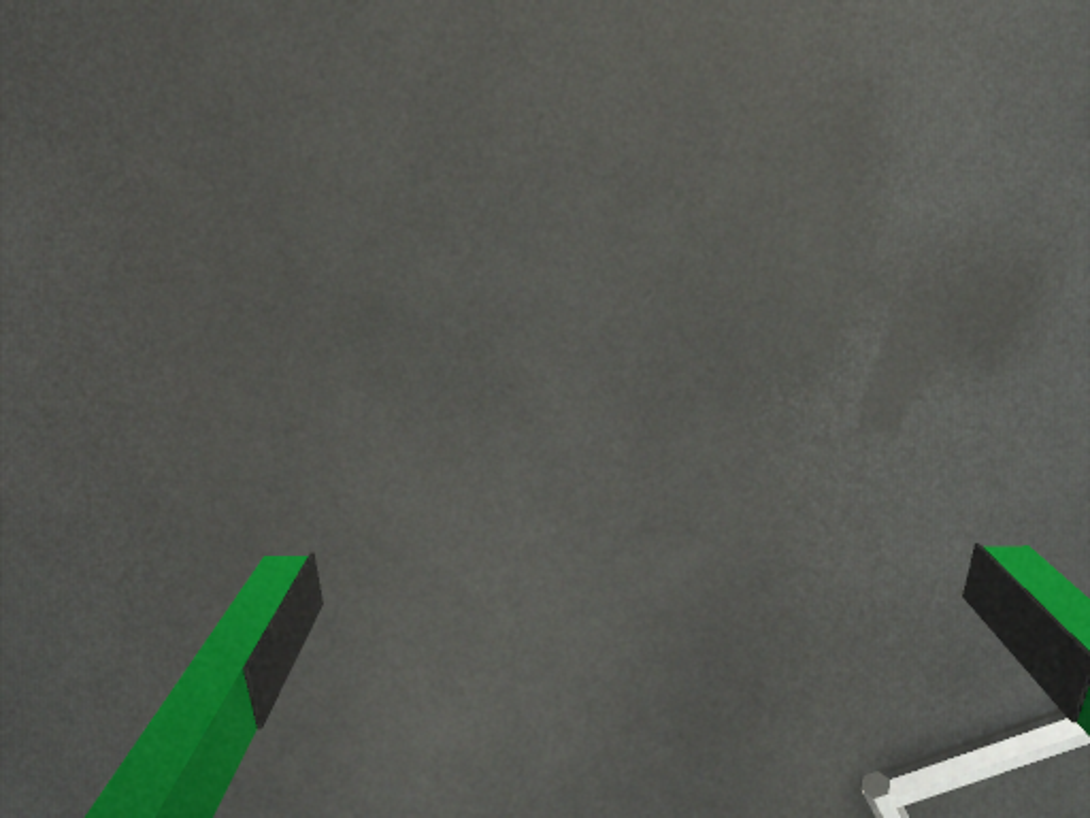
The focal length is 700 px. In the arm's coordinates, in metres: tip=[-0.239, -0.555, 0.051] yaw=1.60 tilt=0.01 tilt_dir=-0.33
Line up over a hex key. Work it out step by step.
Hex key: at (969, 763)
Where the gripper would land: (616, 446)
Error right in the picture ~ 0.097 m
Error up in the picture ~ -0.096 m
Picture right, in the arm's axes = (cos(yaw), sin(yaw)) = (cos(1.60), sin(1.60)) = (-0.029, 1.000)
Picture up, in the arm's axes = (-sin(yaw), cos(yaw)) = (-1.000, -0.029)
Move = error right * picture right + error up * picture up = 0.097 * (-0.029, 1.000) + (-0.096) * (-1.000, -0.029) = (0.093, 0.100) m
Target = tip + move = (-0.239, -0.555) + (0.093, 0.100) = (-0.146, -0.455) m
Distance to move = sqrt(0.093**2 + 0.100**2) = 0.137 m
Already lined up (within 0.02 m)? 0.137 >= 0.02, so no
